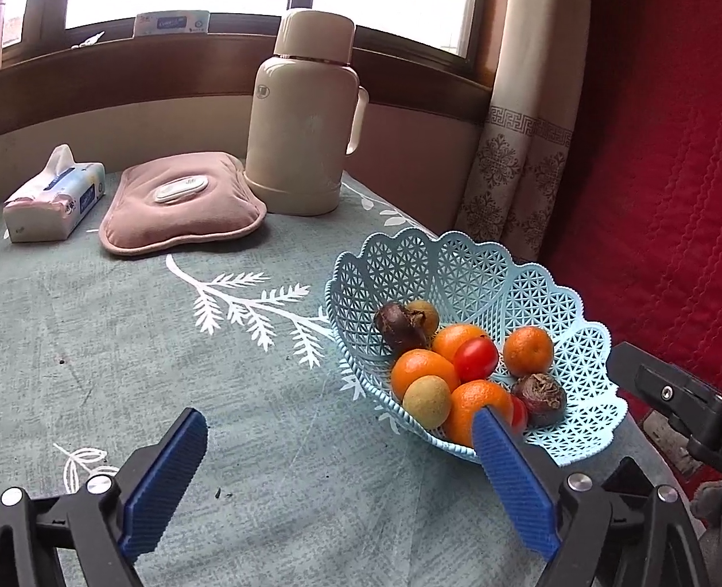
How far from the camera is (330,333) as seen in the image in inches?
10.04

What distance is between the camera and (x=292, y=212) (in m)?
0.404

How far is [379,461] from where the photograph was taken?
178 mm

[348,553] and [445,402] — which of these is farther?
[445,402]

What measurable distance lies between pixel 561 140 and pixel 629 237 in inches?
12.70

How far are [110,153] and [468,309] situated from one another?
1.903 ft

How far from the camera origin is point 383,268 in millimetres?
275

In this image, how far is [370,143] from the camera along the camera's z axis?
2.397 feet

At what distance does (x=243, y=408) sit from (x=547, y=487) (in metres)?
0.166

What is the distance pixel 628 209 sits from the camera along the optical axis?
0.753 meters

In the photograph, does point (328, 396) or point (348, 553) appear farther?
point (328, 396)

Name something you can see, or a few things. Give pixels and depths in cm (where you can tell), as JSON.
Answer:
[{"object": "tissue pack", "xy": [56, 196], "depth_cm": 25.9}, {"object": "red padded wall", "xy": [687, 162]}, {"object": "yellow-green fruit", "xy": [427, 401], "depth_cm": 17.0}, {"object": "cream thermos", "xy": [306, 116], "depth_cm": 34.9}, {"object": "light blue lattice basket", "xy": [464, 271], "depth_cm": 30.5}, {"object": "pink hot-water bag", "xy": [182, 199]}]

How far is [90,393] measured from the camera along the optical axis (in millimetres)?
164

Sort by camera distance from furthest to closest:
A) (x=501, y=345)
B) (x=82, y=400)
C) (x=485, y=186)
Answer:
1. (x=485, y=186)
2. (x=501, y=345)
3. (x=82, y=400)

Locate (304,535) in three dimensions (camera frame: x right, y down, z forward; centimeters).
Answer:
(-2.5, 11.4, 13.7)

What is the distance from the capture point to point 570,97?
28.28 inches

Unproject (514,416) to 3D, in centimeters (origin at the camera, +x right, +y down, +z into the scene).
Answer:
(9.3, 7.2, 18.8)

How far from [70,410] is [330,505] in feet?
0.538
